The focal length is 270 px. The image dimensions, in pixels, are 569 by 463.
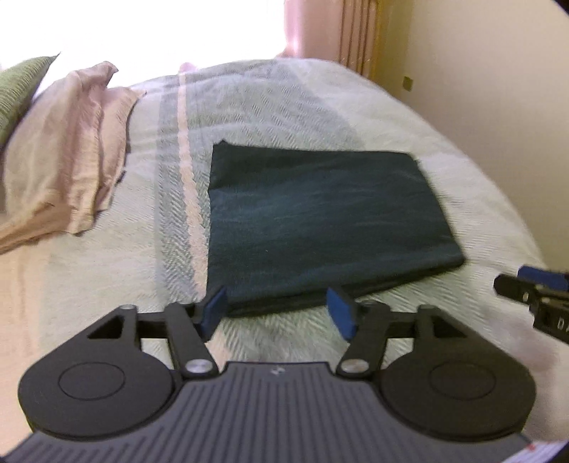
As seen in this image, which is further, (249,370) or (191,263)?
(191,263)

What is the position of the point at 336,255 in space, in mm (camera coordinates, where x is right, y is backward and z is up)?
(64, -309, -25)

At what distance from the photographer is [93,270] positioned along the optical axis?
12.02 inches

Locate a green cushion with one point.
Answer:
(18, 89)

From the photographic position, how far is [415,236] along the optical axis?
319mm

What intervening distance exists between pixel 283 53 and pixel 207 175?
1362mm

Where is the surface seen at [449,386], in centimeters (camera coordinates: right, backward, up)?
(4.1, -4.8, -3.8)

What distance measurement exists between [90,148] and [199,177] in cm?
21.9

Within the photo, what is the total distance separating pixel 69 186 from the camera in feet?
1.029

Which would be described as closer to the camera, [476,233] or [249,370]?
[249,370]

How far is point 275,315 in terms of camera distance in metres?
0.279

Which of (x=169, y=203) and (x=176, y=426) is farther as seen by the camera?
(x=169, y=203)

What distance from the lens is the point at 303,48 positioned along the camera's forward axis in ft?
4.358

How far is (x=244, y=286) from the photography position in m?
0.284

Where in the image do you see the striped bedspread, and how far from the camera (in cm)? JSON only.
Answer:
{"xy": [107, 271], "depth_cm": 30.6}

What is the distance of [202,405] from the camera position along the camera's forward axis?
0.159ft

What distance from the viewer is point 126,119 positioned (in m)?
0.507

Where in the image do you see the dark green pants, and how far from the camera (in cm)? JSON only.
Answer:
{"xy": [320, 221], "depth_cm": 34.3}

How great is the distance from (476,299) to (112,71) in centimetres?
86.4

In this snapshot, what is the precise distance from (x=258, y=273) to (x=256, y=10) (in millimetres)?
1481
